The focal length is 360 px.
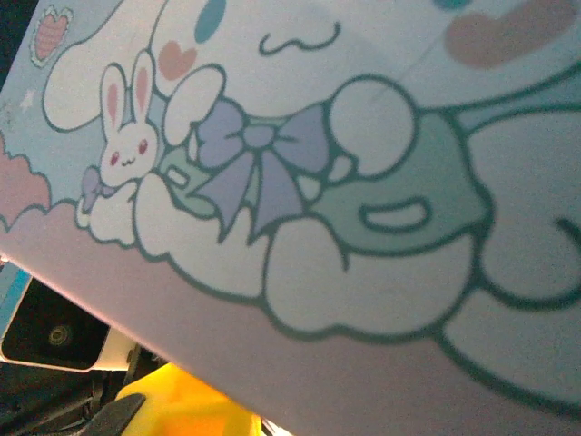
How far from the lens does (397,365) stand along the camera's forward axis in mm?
48

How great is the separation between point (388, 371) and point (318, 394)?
11 millimetres

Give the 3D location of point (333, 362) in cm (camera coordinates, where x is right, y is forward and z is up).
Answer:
(0.6, 5.1, -2.0)

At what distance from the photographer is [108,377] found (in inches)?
8.38

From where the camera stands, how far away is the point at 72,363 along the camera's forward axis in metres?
0.164

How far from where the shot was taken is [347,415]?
50 millimetres

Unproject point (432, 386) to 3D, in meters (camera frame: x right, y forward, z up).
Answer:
(0.018, 0.046, -0.021)

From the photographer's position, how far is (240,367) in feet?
0.188

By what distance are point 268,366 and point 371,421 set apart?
0.017 meters

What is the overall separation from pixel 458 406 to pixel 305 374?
2.1 centimetres

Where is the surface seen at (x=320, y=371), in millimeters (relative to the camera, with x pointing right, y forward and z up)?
(4, 52, -22)

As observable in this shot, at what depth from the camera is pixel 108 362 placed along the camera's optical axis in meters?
0.173

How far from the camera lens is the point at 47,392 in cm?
20.0

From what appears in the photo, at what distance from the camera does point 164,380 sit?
0.068m

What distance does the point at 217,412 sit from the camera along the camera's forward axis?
0.058m
